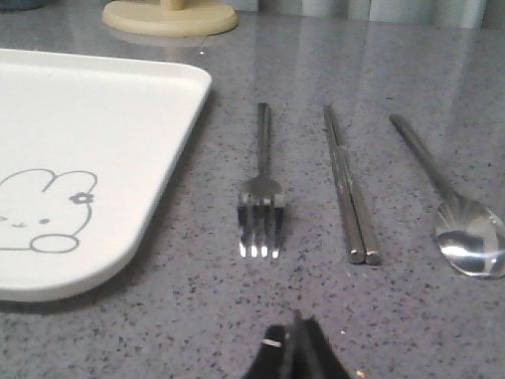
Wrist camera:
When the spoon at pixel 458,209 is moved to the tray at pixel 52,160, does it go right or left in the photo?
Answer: left
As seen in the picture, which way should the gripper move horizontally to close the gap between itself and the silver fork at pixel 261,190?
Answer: left
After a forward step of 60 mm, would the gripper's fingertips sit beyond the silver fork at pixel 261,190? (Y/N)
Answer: N
